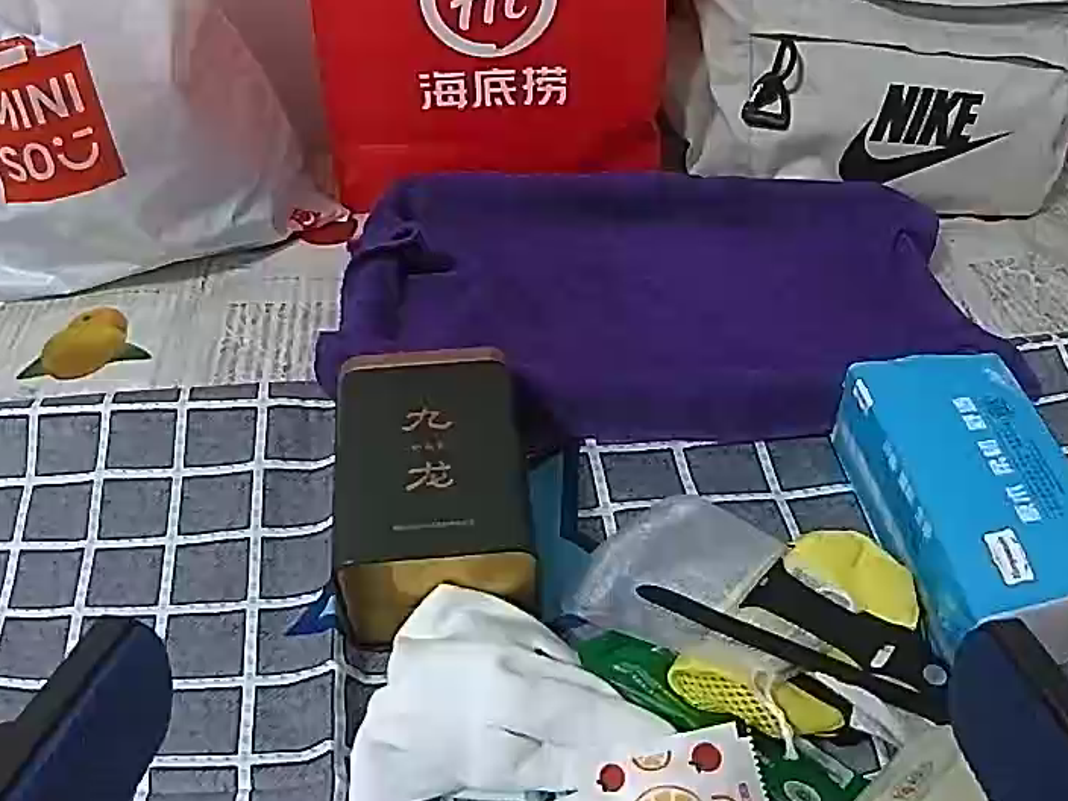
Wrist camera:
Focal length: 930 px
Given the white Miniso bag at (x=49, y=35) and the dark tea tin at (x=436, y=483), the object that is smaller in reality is the dark tea tin.
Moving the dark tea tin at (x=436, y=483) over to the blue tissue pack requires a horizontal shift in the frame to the right.
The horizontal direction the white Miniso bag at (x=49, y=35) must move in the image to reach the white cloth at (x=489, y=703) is right.
